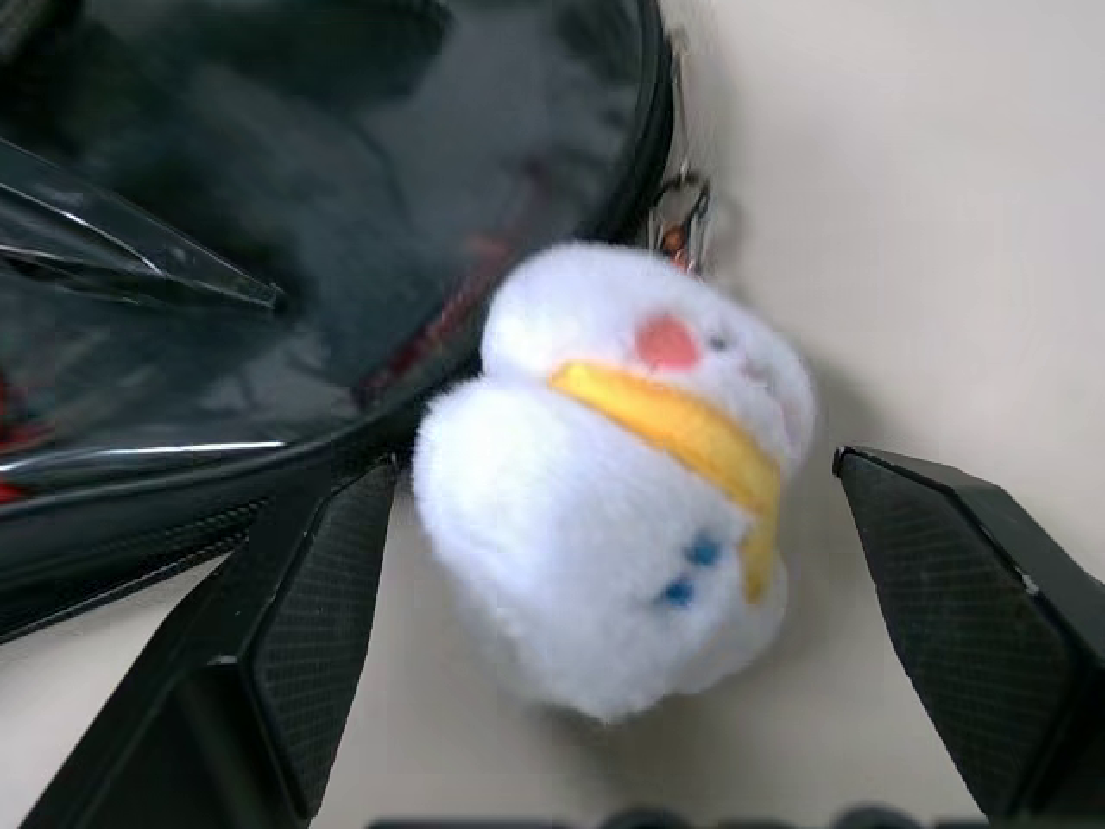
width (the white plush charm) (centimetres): 4.8
